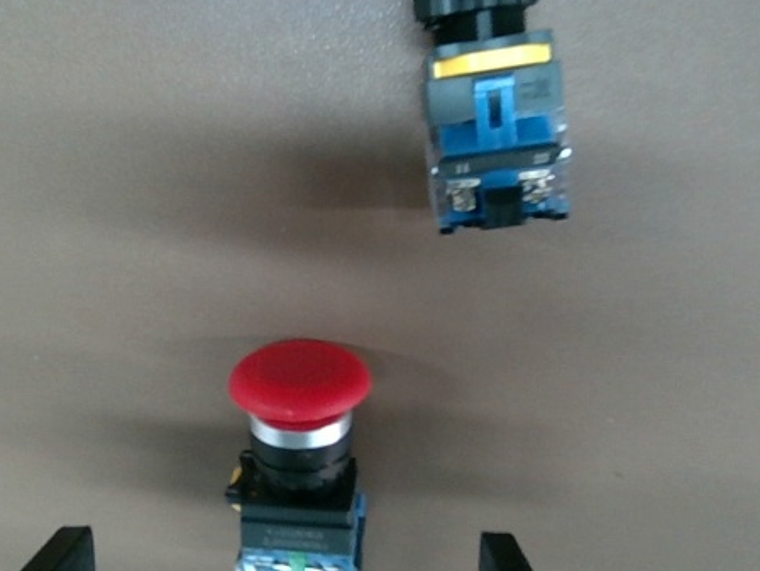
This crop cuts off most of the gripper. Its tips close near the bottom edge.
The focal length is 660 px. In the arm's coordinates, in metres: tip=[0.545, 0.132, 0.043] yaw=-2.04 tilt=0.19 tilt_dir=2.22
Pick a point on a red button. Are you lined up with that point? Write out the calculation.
Red button: at (297, 476)
Going straight down, the gripper lands at: (302, 506)
Gap right in the image: about -0.001 m
Gap up in the image: about 0.009 m
Image right, in the arm's axes = (cos(yaw), sin(yaw)) = (cos(-2.04), sin(-2.04)) = (-0.452, -0.892)
Image up, in the arm's axes = (-sin(yaw), cos(yaw)) = (0.892, -0.452)
Move = gap right * image right + gap up * image up = -0.001 * (-0.452, -0.892) + 0.009 * (0.892, -0.452) = (0.008, -0.003) m
New position = tip + move = (0.545, 0.132) + (0.008, -0.003) = (0.553, 0.129) m
Length of the move = sqrt(0.008^2 + (-0.003)^2) = 0.009 m
Lined up (within 0.02 m)? 0.009 < 0.02, so yes
